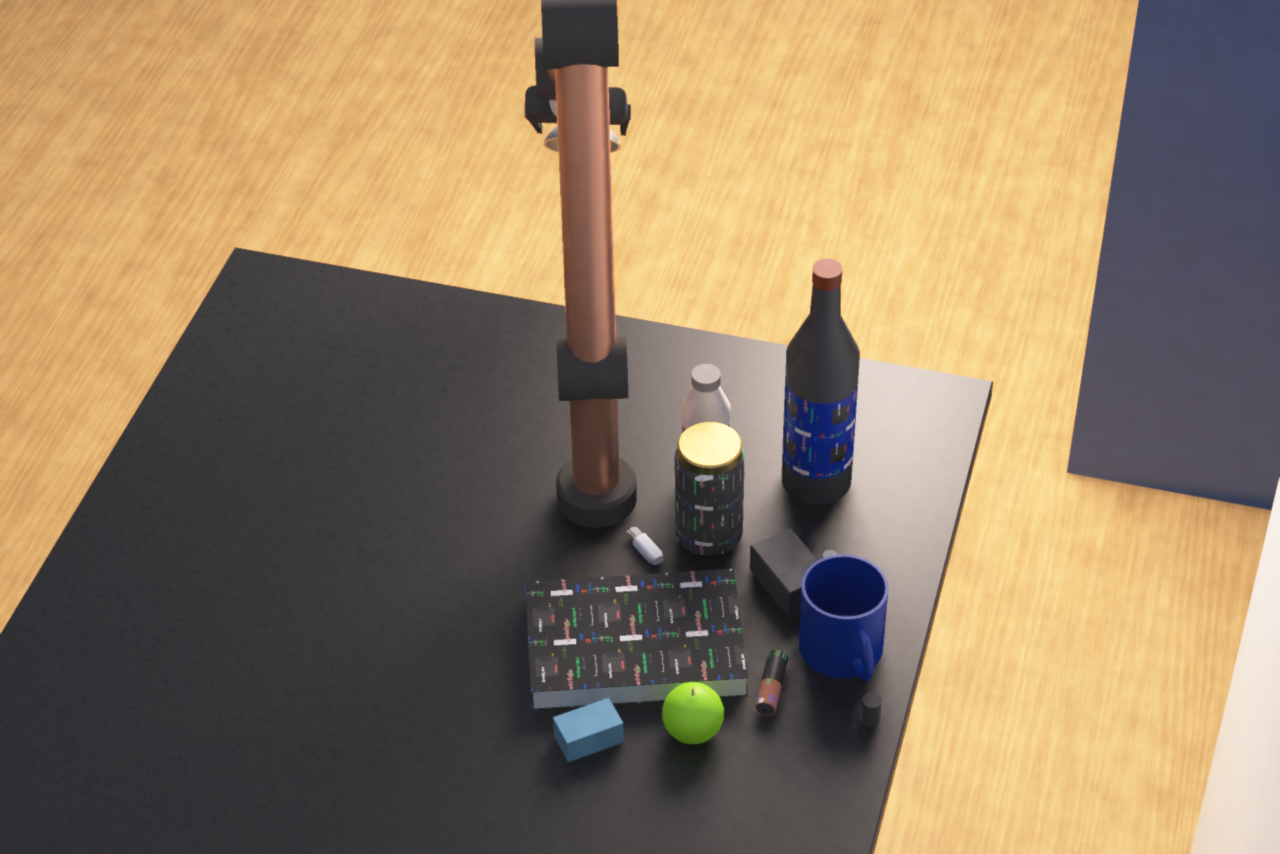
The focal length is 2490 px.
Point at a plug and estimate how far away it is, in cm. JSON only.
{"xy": [645, 546], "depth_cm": 261.2}
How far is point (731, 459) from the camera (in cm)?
253.1
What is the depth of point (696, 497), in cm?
255.5
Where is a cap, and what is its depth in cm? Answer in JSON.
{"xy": [871, 709], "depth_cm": 243.4}
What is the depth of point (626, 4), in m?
4.76
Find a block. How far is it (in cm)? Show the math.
Position in the image: (588, 729)
Endpoints: (557, 741), (620, 718)
Apparent size = sqrt((620 - 557)^2 + (741 - 718)^2) = 67 px
Actual size: about 6.6 cm
Depth = focal length * actual size / apparent size = 2490 * 6.6 / 67 = 245.3 cm
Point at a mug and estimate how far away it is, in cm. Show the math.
Position in the image: (843, 616)
Endpoints: (837, 677), (847, 555)
Apparent size = sqrt((847 - 837)^2 + (677 - 555)^2) = 122 px
Actual size: about 12.2 cm
Depth = focal length * actual size / apparent size = 2490 * 12.2 / 122 = 249.0 cm
